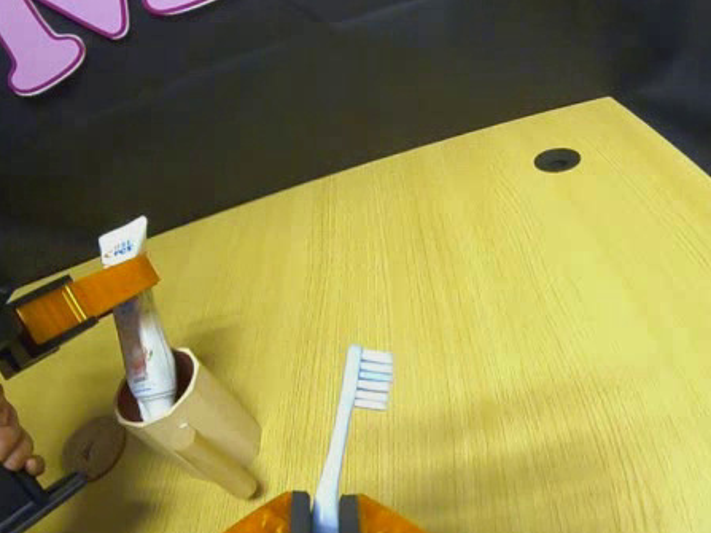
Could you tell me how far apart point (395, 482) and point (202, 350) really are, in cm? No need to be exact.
28 centimeters
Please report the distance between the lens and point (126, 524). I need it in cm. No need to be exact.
35 centimeters
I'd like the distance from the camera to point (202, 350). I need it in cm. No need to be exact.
51 centimeters
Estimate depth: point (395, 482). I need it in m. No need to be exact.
0.31 meters
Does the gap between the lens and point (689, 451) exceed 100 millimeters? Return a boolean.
true
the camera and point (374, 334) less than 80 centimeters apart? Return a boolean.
true
